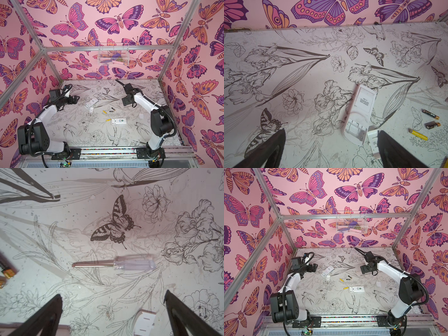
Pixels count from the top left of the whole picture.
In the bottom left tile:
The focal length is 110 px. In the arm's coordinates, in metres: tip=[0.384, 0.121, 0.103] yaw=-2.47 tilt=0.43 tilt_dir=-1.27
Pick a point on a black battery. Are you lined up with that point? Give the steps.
Black battery: at (0, 265)
Going straight down, the gripper lands at: (103, 266)
Error right in the image ≈ -0.151 m
Error up in the image ≈ 0.013 m
Image right, in the arm's axes = (cos(yaw), sin(yaw)) = (cos(-2.47), sin(-2.47)) = (-0.783, -0.622)
Image up, in the arm's axes = (-sin(yaw), cos(yaw)) = (0.622, -0.783)
Move = error right × image right + error up × image up = -0.151 × (-0.783, -0.622) + 0.013 × (0.622, -0.783) = (0.126, 0.084) m
New position = tip + move = (0.384, 0.121) + (0.126, 0.084) = (0.510, 0.205) m
Length of the move = √(0.126² + 0.084²) = 0.151 m
Lined up (within 0.02 m)? 0.151 ≥ 0.02, so no
